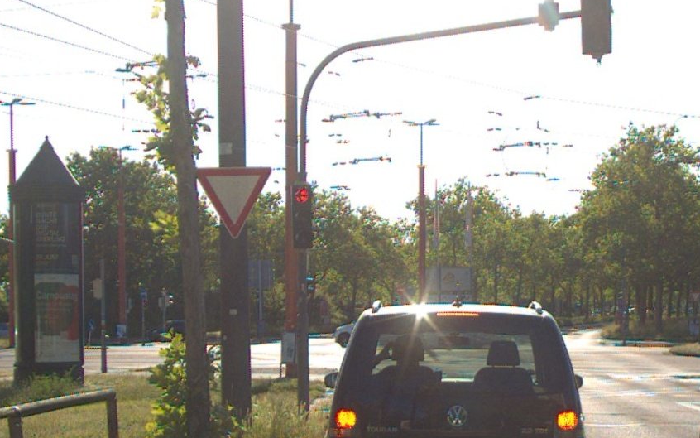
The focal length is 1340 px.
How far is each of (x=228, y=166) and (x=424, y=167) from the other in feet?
215

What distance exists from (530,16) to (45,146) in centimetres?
1658

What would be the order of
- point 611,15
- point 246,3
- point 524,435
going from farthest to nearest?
point 611,15, point 246,3, point 524,435

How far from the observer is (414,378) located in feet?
31.5

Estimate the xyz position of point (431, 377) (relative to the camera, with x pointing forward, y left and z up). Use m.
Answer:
(9.81, -0.60, -1.11)

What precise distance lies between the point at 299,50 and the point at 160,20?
92.8 ft

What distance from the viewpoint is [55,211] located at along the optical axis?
30594mm

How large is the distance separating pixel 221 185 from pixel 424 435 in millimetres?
7448

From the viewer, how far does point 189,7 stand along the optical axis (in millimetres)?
12618

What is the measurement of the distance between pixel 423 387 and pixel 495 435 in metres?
1.77

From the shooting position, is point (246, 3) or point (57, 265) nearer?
point (246, 3)

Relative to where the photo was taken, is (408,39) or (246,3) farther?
(408,39)

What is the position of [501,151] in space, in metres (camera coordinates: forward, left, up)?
(30.59, -3.48, 1.48)

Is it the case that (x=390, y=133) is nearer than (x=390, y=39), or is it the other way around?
(x=390, y=39)

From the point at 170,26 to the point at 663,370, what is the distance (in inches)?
1216

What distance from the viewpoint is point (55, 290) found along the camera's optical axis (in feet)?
99.8

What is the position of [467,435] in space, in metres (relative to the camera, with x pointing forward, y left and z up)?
(7.91, -0.70, -1.23)

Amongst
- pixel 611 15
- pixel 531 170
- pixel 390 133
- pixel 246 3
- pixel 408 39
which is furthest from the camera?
pixel 531 170

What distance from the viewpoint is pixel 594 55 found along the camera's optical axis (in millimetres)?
16705

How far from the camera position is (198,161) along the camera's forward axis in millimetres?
12666

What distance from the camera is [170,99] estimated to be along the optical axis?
41.0 ft

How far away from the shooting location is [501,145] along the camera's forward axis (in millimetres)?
30565

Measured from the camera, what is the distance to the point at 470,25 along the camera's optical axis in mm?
17674
